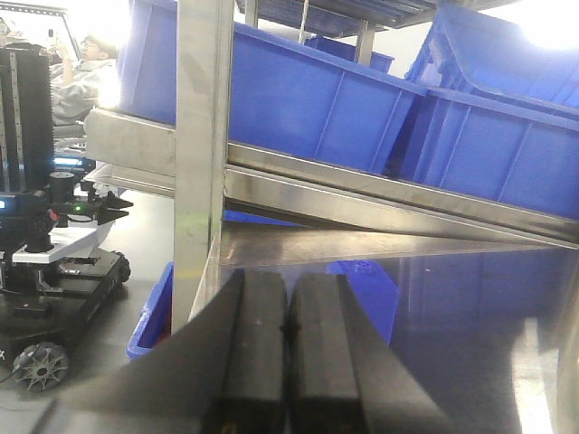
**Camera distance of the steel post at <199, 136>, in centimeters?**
56.4 centimeters

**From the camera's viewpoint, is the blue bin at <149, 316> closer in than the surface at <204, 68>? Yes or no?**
no

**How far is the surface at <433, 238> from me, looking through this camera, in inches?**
25.0 inches

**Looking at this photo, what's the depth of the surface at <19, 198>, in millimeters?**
1161 millimeters

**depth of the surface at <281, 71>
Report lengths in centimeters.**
66.3 centimeters

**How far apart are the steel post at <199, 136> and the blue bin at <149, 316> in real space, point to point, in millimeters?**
452 millimeters

